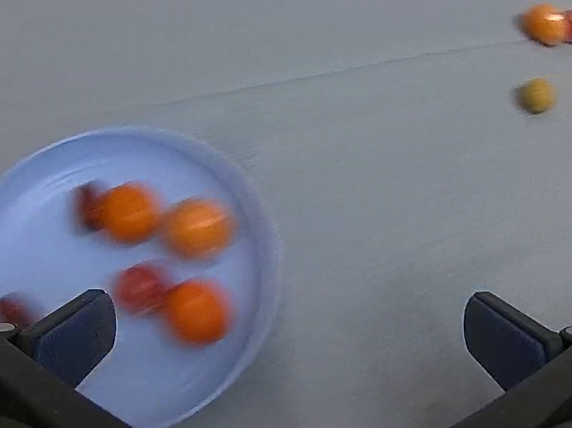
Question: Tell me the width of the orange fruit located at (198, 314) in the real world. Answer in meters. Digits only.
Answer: 0.035

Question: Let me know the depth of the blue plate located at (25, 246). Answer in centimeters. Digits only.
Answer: 30.4

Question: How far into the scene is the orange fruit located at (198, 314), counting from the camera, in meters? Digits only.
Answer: 0.273

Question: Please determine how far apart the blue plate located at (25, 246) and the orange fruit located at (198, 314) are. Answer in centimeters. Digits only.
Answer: 12.4

